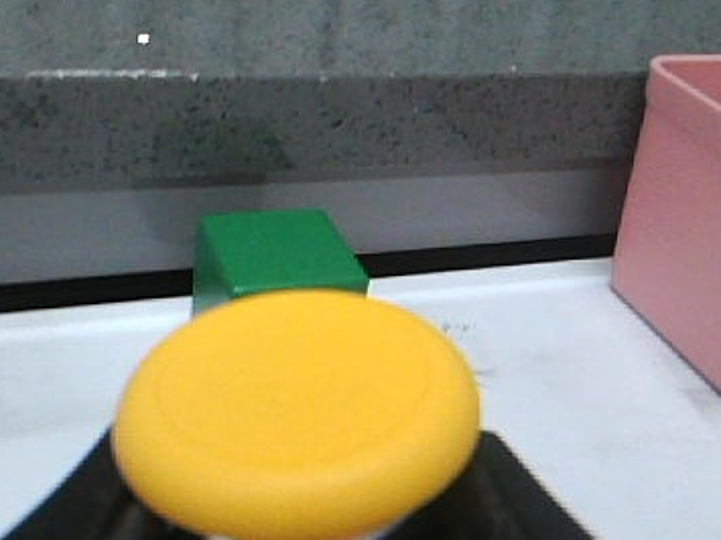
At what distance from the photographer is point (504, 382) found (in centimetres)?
37.7

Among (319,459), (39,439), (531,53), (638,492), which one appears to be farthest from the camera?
(531,53)

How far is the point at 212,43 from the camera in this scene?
36.7 cm

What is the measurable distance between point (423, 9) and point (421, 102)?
83 mm

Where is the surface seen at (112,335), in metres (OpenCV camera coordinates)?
(-0.091, 0.024, 0.361)

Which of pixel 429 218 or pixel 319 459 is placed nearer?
pixel 319 459

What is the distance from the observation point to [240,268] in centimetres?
32.4

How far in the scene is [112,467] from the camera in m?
0.102

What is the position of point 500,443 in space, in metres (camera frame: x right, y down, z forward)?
(0.015, 0.019, 0.107)

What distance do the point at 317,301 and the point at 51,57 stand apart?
0.246 metres

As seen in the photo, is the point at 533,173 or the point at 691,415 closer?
the point at 691,415

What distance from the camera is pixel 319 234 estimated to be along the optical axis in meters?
0.351

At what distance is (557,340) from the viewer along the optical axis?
1.333 ft

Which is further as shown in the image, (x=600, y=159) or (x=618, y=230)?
(x=618, y=230)

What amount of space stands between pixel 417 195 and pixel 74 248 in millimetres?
137

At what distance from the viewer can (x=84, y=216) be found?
35.4 centimetres

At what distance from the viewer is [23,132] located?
0.328 meters

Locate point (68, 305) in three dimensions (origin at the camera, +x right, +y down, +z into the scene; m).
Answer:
(-0.112, 0.014, 0.378)

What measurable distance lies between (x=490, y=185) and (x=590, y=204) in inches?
2.16

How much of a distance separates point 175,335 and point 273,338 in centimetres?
1.1

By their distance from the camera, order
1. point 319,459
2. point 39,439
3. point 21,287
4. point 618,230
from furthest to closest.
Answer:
point 618,230 → point 21,287 → point 39,439 → point 319,459

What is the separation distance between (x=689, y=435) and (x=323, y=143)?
17.0 centimetres

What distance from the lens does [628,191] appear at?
0.420 m
